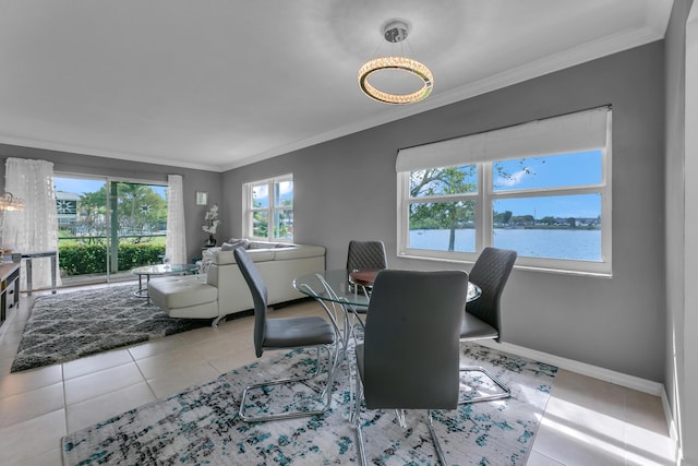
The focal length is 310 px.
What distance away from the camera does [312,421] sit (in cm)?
177

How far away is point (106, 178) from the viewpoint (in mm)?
5633

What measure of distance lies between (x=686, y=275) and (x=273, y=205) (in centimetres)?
532

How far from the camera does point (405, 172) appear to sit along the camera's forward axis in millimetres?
3584

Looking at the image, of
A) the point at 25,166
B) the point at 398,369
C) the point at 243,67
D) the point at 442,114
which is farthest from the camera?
the point at 25,166

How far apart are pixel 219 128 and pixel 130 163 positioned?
9.14ft

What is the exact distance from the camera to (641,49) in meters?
2.11

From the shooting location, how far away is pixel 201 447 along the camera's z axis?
156 cm

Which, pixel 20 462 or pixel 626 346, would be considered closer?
pixel 20 462

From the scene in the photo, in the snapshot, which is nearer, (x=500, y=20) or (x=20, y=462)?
(x=20, y=462)

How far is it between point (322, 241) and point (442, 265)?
6.42 ft

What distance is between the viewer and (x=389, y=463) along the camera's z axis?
1473mm

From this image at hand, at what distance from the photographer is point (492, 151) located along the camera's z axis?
279cm

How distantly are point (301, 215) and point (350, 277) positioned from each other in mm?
2950

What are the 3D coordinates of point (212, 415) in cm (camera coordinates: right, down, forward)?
(-81, 107, 183)

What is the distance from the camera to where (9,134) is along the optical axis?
4.50 m

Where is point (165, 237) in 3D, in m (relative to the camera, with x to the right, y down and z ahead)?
(-3.74, 0.09, 6.31)

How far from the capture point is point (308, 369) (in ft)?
7.89

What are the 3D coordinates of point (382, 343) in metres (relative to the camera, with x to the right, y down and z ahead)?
(0.13, 0.44, 1.25)

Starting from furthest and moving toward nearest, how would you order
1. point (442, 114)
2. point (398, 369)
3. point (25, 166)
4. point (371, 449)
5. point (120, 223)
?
1. point (120, 223)
2. point (25, 166)
3. point (442, 114)
4. point (371, 449)
5. point (398, 369)

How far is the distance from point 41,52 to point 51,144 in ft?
11.7

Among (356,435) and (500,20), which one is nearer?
(356,435)

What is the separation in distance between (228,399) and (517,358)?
226cm
